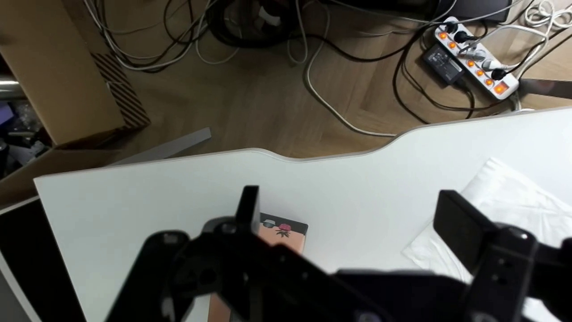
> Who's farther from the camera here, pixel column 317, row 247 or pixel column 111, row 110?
pixel column 111, row 110
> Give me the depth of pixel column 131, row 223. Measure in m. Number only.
0.64
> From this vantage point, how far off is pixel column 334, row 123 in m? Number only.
1.28
